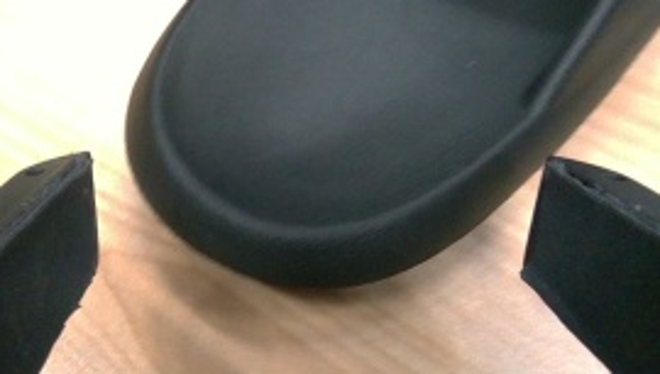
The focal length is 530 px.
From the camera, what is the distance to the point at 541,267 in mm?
96

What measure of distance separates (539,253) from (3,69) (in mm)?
142

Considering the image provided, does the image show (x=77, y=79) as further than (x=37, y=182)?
Yes

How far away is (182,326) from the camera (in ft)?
0.379

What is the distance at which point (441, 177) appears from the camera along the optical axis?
12.1 centimetres

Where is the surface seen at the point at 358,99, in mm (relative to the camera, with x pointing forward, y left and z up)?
(132, -7, 22)

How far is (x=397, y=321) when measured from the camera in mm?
123

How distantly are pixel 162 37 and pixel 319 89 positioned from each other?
1.80 inches

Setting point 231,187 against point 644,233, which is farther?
point 231,187

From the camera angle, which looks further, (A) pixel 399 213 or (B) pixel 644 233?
(A) pixel 399 213

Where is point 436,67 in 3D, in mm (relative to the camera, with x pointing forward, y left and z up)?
(134, -26, 30)

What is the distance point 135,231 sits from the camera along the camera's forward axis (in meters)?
0.124

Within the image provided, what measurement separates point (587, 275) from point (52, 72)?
13.7cm

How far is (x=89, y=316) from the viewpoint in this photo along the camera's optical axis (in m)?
0.113

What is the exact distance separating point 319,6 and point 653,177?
99 millimetres

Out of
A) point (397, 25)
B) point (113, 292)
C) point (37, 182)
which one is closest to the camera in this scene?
point (37, 182)

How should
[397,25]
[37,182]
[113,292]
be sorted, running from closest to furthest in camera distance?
[37,182]
[113,292]
[397,25]

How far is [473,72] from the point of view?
5.23 inches

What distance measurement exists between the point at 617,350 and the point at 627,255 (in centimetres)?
1.4

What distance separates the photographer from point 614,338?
82mm

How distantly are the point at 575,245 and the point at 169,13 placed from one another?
0.416 ft

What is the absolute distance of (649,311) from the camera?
0.250ft

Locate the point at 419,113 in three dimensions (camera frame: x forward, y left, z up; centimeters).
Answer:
(13.0, -2.1, 1.8)
